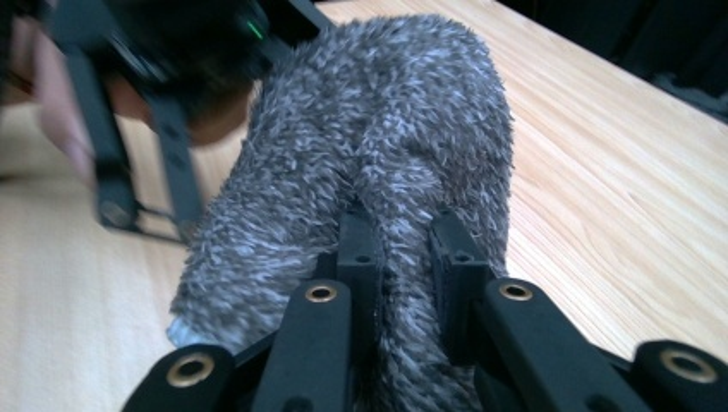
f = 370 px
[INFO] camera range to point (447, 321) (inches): 3.0
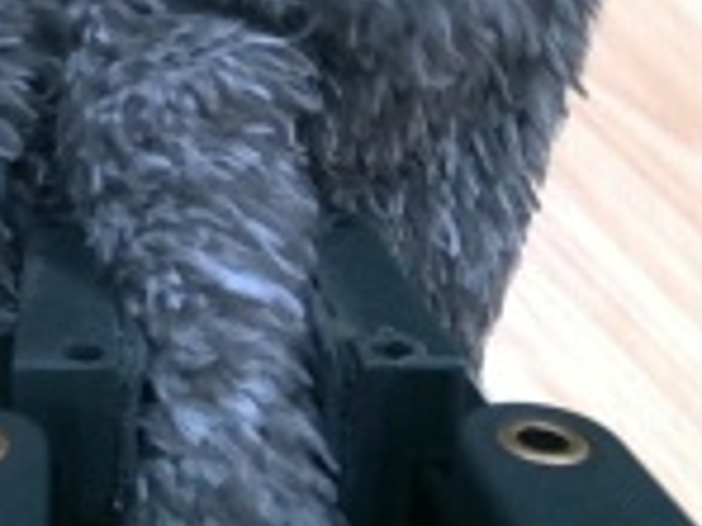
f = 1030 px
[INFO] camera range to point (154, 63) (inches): 3.4
